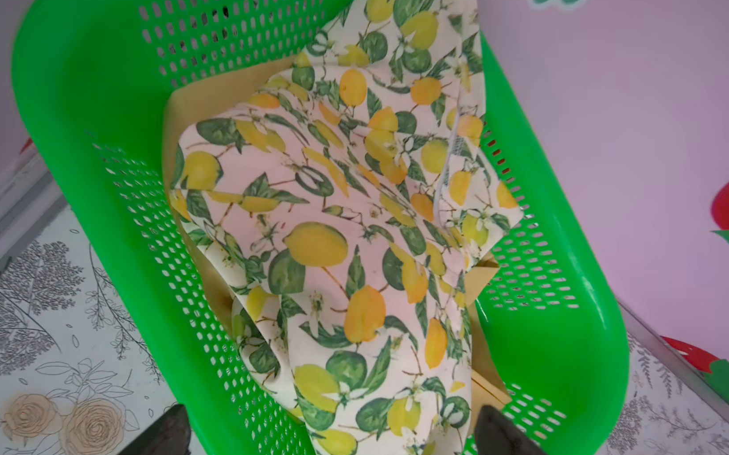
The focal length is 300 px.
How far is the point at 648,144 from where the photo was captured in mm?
217

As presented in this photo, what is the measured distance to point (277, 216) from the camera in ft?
0.427

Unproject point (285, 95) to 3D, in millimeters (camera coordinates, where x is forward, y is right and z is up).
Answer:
(184, -50, 75)

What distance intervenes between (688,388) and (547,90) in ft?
1.314

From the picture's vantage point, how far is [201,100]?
0.209 metres

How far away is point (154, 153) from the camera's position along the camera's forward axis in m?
0.197

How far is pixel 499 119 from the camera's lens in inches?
9.12

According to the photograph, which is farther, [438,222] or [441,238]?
[438,222]

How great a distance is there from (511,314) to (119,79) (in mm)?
336

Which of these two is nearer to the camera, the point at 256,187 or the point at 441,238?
the point at 256,187

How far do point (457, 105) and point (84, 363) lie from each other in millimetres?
315

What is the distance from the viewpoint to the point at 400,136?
0.738ft

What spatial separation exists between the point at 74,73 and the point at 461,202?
0.252 metres

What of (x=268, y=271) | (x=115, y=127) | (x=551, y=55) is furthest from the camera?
(x=551, y=55)

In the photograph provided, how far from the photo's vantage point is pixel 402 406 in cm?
14.8

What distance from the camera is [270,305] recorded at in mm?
140

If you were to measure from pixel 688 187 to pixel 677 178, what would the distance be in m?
0.010

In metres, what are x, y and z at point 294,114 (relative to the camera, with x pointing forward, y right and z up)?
(0.175, -0.042, 0.061)

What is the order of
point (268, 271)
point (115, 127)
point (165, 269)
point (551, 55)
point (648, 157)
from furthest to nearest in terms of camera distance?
point (648, 157) > point (551, 55) > point (115, 127) > point (165, 269) > point (268, 271)

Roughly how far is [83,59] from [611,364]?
372 millimetres

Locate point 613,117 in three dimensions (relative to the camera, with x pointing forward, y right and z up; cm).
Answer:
(21.3, 15.9, 6.5)

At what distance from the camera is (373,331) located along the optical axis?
0.431 ft

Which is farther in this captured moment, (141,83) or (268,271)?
(141,83)
